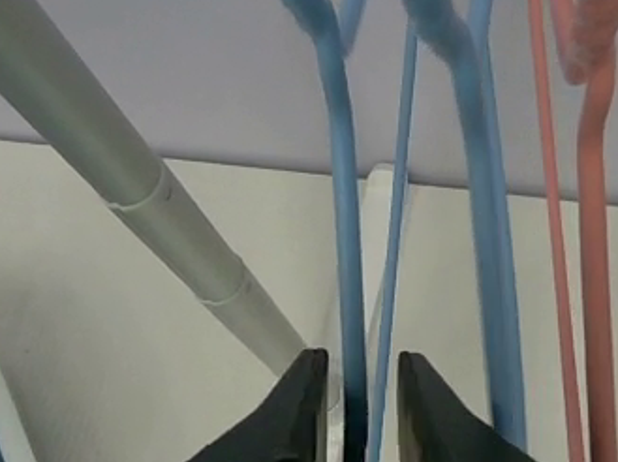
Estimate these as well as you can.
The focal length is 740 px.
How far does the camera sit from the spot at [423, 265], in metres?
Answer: about 0.552 m
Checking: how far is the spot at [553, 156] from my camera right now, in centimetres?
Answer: about 50.6 cm
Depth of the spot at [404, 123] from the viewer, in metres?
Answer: about 0.502 m
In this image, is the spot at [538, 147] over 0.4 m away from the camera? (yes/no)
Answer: yes
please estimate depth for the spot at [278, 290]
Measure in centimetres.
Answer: about 57.2 cm
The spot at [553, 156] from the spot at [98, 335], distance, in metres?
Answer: about 0.373 m
